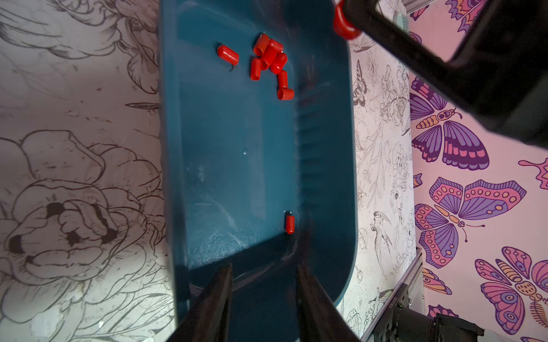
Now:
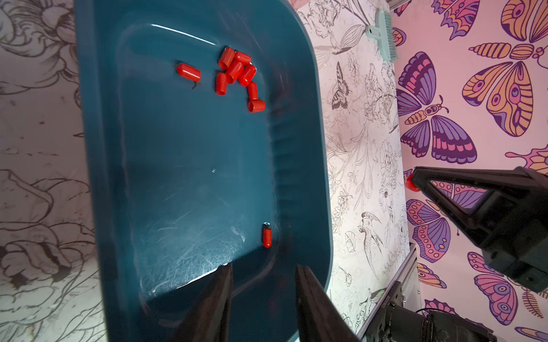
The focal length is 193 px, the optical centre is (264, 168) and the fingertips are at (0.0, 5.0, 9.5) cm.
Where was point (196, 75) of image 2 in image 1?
[234, 58]
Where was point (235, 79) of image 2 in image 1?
[268, 66]
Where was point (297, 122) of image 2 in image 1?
[323, 112]
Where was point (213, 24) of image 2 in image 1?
[252, 11]
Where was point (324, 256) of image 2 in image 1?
[348, 247]
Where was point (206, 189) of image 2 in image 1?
[236, 170]
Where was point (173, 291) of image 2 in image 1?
[204, 266]
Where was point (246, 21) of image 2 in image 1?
[281, 9]
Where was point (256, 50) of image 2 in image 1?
[288, 40]
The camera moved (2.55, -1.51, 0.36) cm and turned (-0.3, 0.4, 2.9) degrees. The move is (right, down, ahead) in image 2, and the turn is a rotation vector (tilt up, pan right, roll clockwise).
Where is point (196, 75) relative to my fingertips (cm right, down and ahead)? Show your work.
Match in image 1: (234, 58)
Lens distortion: small
With the camera's turn undone = (234, 58) rotated by (0.3, -0.4, -2.9) degrees = (227, 58)
Disparity in x = 227 - 196 = 31 px
Pixels from centre = 227 - 264 = -37 px
Depth = (focal length * move right - pixels from centre * move ahead) / disparity = (193 * 2.55 - (-37) * 0.36) / 31 = (492.15 - (-13.32)) / 31 = 505.47 / 31 = 16.3 cm
Right of the camera: about -5.7 cm
Down from the camera: about -7.4 cm
From the fingertips = (right, down, depth) - fingertips = (-5.7, -7.4, 16.3) - (0.0, 5.0, 9.5) = (-5.7, -12.4, 6.8) cm
Would the fingertips close on that exact spot? no
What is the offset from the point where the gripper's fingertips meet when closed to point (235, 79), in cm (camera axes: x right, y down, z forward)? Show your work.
Match in image 1: (268, 66)
Lens distortion: small
With the camera's turn undone = (268, 66) rotated by (0.3, -0.4, -2.9) degrees = (261, 65)
Disparity in x = 261 - 235 = 26 px
Pixels from centre = 261 - 264 = -3 px
Depth = (focal length * move right - pixels from centre * move ahead) / disparity = (193 * 2.55 - (-3) * 0.36) / 26 = (492.15 - (-1.08)) / 26 = 493.23 / 26 = 19.0 cm
Right of the camera: about -2.8 cm
Down from the camera: about -8.3 cm
From the fingertips = (right, down, depth) - fingertips = (-2.8, -8.3, 19.0) - (0.0, 5.0, 9.5) = (-2.8, -13.3, 9.5) cm
Would the fingertips close on that exact spot? no
